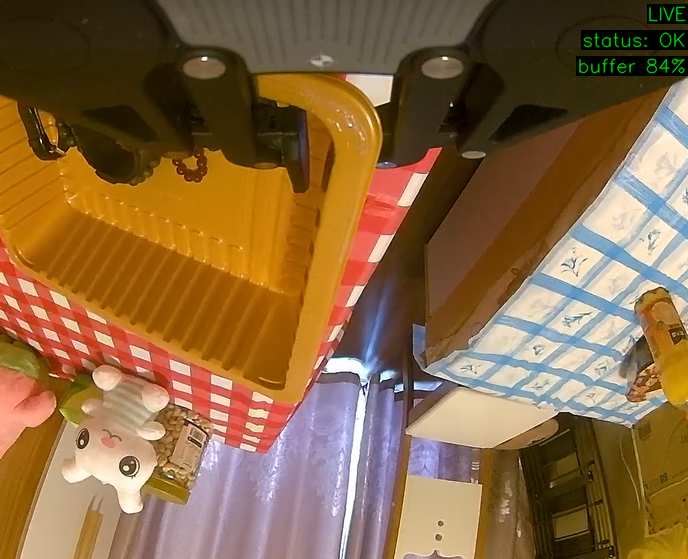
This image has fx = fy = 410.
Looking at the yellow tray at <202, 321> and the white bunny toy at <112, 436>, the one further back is the white bunny toy.
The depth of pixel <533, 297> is 679 millimeters.
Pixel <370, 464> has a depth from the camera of 1500 millimeters.
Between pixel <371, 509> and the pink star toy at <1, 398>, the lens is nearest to the pink star toy at <1, 398>.
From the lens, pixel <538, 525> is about 1554 millimeters away.
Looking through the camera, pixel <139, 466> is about 434 millimeters away.
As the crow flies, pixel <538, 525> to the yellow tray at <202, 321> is 2034 millimeters.
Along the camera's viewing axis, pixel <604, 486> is 1278 millimeters out.
